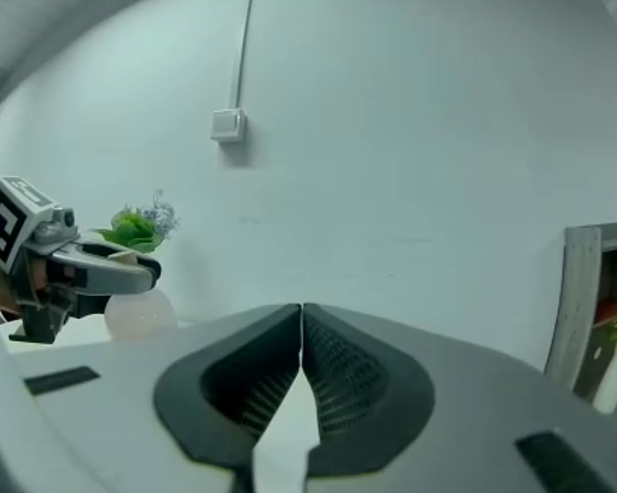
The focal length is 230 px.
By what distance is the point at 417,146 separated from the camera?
520 millimetres

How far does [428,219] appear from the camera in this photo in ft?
1.772

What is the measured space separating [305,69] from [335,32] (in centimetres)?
16.6

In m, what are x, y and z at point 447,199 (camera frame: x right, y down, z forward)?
(0.359, -0.109, 0.526)

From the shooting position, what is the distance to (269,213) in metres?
0.600

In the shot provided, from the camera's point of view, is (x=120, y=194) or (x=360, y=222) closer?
(x=360, y=222)

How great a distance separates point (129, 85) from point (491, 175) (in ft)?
4.324

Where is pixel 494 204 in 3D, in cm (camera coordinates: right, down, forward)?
(49.9, -9.2, 50.6)

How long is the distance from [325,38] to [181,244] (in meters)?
0.775

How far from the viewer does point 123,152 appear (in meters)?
0.665

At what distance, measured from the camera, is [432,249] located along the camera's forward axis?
54.7 centimetres

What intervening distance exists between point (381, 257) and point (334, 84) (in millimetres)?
489

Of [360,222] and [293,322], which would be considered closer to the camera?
[293,322]

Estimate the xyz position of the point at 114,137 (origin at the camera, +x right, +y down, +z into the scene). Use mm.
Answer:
(-768, -388, 669)

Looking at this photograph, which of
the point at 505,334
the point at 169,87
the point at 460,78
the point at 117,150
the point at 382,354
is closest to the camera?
the point at 382,354

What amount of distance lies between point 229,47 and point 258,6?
202mm

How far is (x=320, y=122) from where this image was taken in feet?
1.804

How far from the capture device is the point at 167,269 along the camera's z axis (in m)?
0.672

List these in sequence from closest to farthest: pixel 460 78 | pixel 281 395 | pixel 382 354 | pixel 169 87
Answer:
pixel 382 354 < pixel 281 395 < pixel 460 78 < pixel 169 87

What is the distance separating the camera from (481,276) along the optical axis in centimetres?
53.5

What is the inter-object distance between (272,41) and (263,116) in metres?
0.272

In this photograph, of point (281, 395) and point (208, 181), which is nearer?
point (281, 395)

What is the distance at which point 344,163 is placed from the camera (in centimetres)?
55.5
